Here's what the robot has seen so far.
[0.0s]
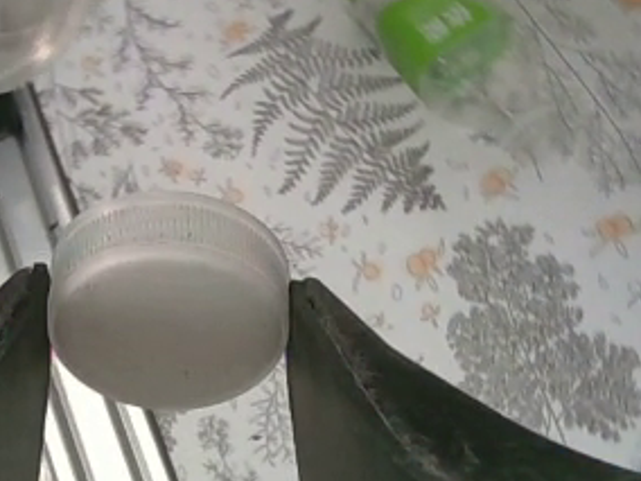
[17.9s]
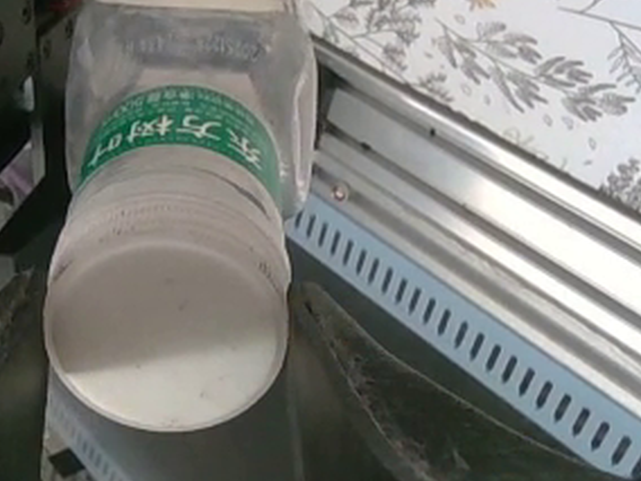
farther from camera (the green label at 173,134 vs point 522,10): point 522,10
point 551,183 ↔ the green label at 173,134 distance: 34 cm
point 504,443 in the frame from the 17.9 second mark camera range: 8 cm
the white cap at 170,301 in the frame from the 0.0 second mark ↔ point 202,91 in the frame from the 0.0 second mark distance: 41 cm
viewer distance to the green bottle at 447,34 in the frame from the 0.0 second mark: 46 cm
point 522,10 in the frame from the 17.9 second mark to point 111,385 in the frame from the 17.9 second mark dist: 36 cm
